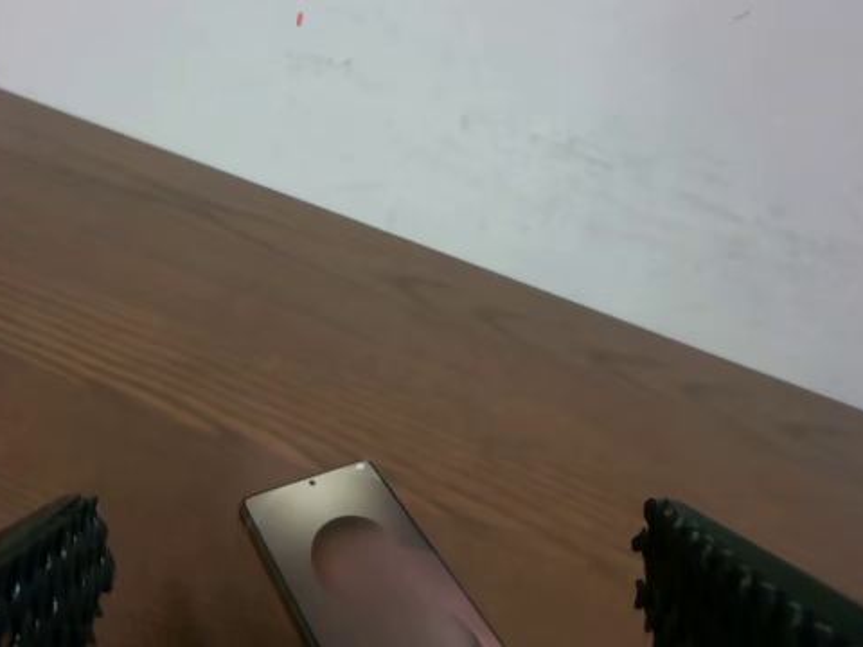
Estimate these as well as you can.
What is the phone's position relative to the fingertips, in the tool frame, in centimeters? Return JSON. Use signs: + is right and down and forward.
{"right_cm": -0.6, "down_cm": 15.1, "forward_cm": 11.0}
